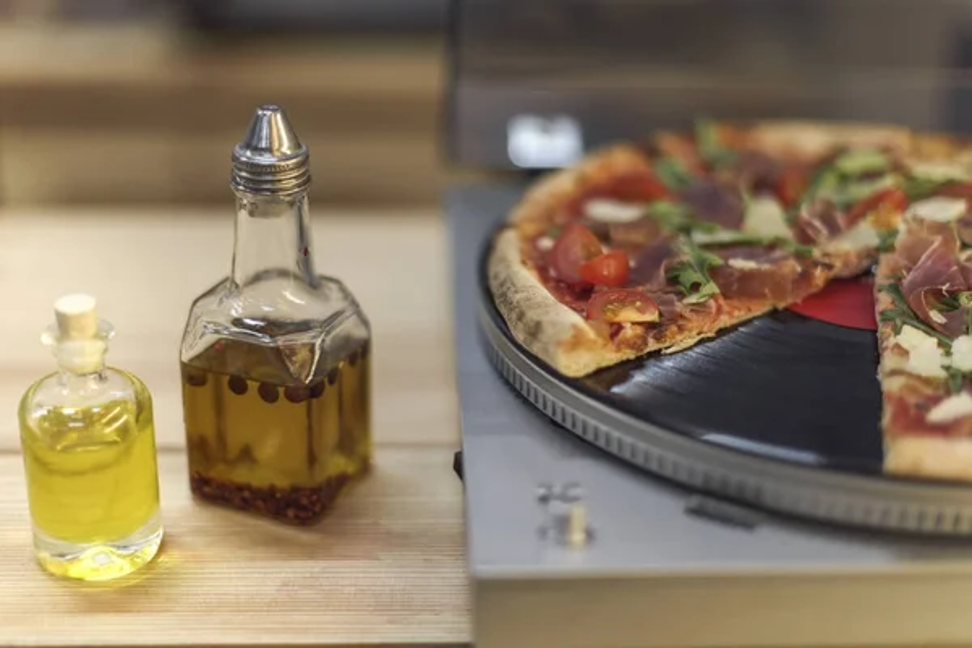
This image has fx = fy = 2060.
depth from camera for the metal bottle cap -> That's 81.8 centimetres.
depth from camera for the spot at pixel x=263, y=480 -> That's 85.7 centimetres.
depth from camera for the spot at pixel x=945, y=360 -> That's 83.5 centimetres.
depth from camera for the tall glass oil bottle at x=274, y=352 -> That's 83.8 centimetres.
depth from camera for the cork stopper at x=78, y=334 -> That's 78.5 centimetres.
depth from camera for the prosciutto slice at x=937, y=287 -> That's 89.1 centimetres.
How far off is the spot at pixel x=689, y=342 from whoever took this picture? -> Its depth is about 87.8 centimetres.
